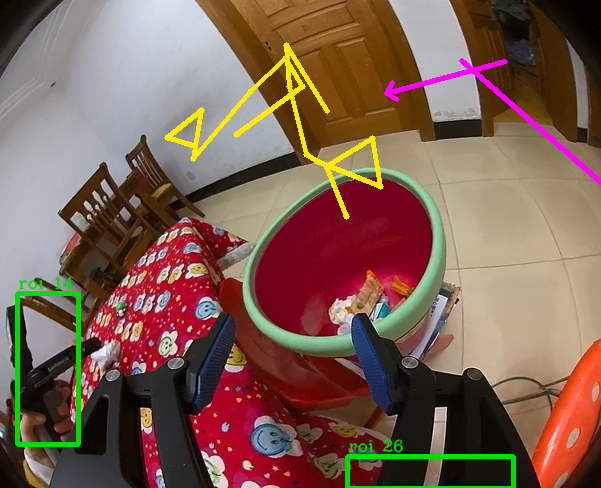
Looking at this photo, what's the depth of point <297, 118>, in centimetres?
145.9
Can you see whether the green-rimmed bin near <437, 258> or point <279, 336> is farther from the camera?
point <279, 336>
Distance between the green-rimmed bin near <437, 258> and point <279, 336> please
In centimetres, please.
16.2
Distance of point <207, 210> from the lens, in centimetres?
200.6
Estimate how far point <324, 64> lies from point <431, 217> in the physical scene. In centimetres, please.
154.7
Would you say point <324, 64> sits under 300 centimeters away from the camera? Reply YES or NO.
YES
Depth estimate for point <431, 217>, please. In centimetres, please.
20.0
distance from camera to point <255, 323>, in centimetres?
23.5
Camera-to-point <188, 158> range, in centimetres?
186.0
